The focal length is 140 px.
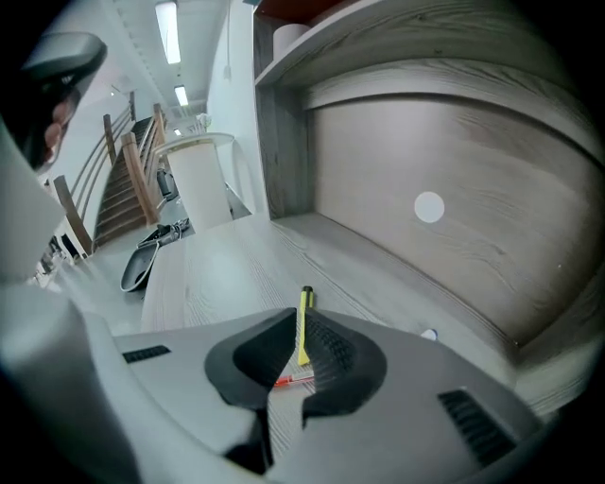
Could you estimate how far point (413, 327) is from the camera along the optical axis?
141 millimetres

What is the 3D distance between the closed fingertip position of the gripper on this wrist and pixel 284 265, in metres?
0.148

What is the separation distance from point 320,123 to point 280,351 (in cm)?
40.6

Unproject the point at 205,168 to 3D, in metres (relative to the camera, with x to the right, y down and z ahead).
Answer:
(-0.543, -0.413, 0.685)

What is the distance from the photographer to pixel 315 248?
28.7 cm

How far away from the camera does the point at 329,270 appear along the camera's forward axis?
237 mm

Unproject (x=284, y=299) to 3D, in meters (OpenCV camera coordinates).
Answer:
(-0.023, 0.085, 0.195)

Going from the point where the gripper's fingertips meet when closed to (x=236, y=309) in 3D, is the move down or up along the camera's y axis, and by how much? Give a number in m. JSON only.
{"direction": "down", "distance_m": 0.045}

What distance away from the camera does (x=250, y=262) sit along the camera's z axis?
10.26 inches

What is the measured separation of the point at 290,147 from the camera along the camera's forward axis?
317 mm

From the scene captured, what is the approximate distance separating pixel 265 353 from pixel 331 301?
5.33 inches

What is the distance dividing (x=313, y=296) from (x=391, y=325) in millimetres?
114

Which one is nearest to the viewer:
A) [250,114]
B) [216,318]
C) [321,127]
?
[216,318]

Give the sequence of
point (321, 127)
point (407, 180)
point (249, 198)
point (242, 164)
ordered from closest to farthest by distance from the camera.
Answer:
point (407, 180) < point (321, 127) < point (242, 164) < point (249, 198)

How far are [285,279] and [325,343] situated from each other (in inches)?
6.05

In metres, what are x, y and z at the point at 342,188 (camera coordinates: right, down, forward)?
(0.100, -0.121, 0.315)

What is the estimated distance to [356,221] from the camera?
12.49 inches

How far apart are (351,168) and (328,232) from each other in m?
0.151

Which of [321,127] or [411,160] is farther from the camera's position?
[321,127]

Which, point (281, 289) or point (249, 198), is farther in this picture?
point (249, 198)

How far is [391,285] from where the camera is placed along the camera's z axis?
0.656 ft

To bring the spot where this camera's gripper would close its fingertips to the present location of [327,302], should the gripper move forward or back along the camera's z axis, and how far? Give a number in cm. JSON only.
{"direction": "forward", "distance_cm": 8.2}

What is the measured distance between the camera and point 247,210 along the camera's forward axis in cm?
145.8

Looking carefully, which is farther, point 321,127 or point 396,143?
point 321,127

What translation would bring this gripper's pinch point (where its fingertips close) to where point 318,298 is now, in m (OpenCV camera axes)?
(0.033, 0.030, 0.088)

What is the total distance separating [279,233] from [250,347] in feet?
0.931

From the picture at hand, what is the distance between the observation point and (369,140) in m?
0.214
